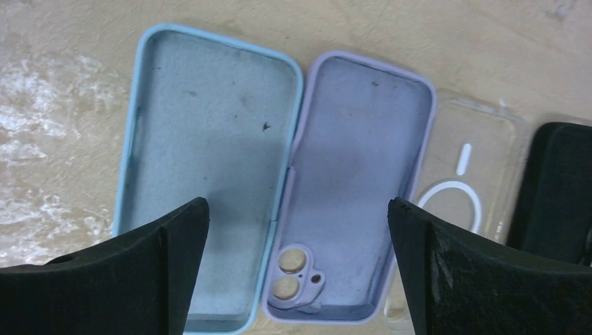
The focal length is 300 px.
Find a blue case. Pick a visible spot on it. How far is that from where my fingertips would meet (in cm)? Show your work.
Where the fingertips would meet: pixel (298, 203), depth ≈ 15.0 cm
Blue case: pixel (216, 94), depth ≈ 14.7 cm
Forward = object depth − fingertip depth = 14.7 − 15.0 = -0.3 cm
Right of the fingertips ≈ -4.0 cm
Down from the fingertips ≈ -5.3 cm
Total distance = √(forward² + right² + down²) = √((-0.3)² + (-4.0)² + (-5.3)²) = 6.6 cm
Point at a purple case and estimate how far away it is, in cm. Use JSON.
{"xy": [358, 146], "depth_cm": 17.3}
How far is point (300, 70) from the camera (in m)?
0.153
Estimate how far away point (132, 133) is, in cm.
14.1
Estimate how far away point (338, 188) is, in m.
0.174
